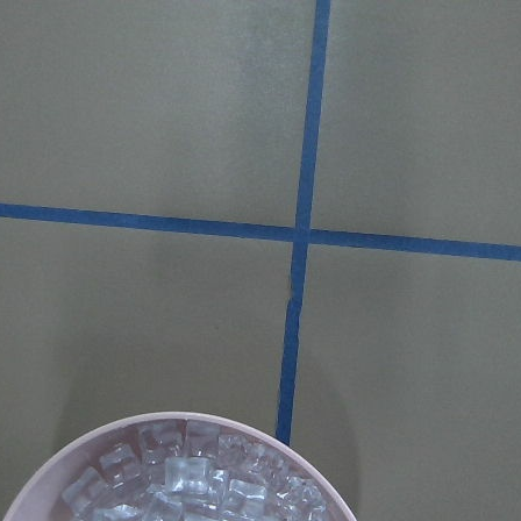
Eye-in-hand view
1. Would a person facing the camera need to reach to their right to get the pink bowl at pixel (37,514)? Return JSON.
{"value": "yes"}
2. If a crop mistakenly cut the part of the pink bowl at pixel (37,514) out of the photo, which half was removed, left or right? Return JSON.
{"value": "left"}
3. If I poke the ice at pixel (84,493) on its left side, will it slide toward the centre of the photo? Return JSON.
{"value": "yes"}
